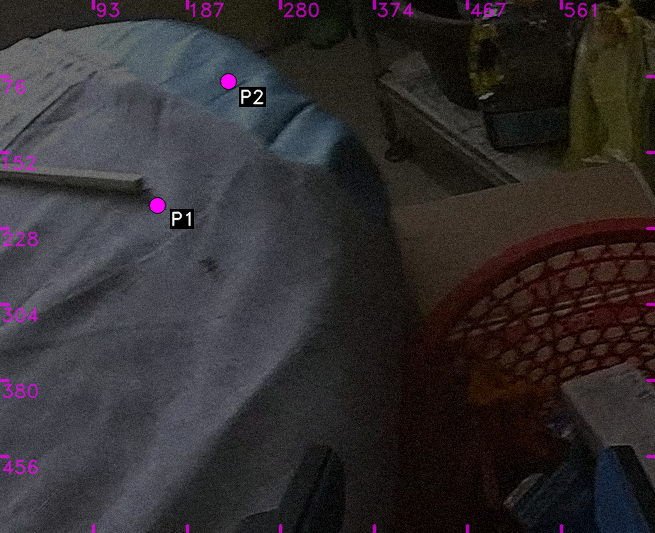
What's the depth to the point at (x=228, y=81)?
~37.9 centimetres
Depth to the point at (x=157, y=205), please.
~31.3 centimetres
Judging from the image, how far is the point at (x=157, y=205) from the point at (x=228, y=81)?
~11.0 centimetres
